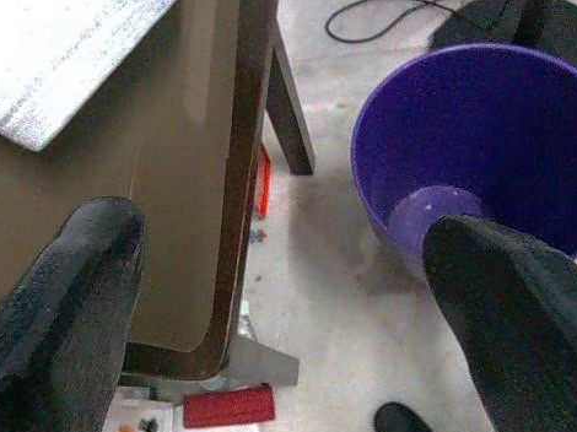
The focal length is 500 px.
Prompt: Give the 3D distance separating pixel (438, 15) and pixel (268, 390). Use centimetres.
Response: 73.6 cm

Prompt: Give the 3D distance separating pixel (572, 372) and pixel (416, 20). Use centimetres.
Response: 98.9 cm

Prompt: Give the 3D distance separating pixel (350, 52) and pixel (311, 431). Use centimetres.
Response: 66.6 cm

Prompt: How far does pixel (312, 174) lie from the point of view of this shot? Use centimetres.
Response: 88.8 cm

